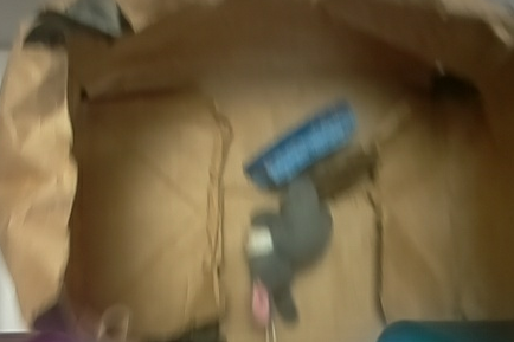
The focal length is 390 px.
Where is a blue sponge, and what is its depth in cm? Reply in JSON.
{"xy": [300, 146], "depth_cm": 23.3}
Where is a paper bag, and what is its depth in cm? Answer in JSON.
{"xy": [21, 167], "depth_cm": 15.5}
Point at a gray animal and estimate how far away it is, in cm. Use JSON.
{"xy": [293, 242], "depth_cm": 22.0}
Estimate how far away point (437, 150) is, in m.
0.249
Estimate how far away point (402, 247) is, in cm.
24.5
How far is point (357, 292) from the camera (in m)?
0.245
